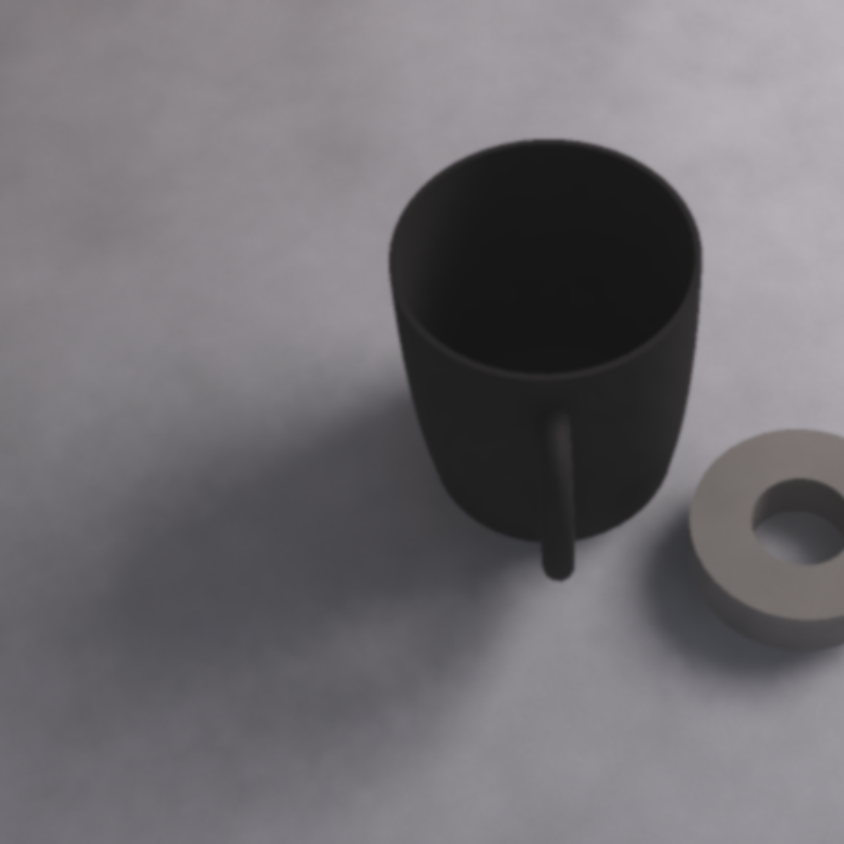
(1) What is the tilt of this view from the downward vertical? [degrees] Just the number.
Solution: 36
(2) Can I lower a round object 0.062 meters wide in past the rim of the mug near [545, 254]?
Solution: Yep.
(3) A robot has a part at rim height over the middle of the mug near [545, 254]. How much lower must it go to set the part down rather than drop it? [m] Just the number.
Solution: 0.093
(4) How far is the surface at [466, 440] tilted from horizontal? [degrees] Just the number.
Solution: 88
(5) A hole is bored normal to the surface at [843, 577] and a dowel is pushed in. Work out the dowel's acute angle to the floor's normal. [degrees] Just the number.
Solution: 0
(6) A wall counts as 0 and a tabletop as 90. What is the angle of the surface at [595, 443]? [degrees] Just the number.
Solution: 2
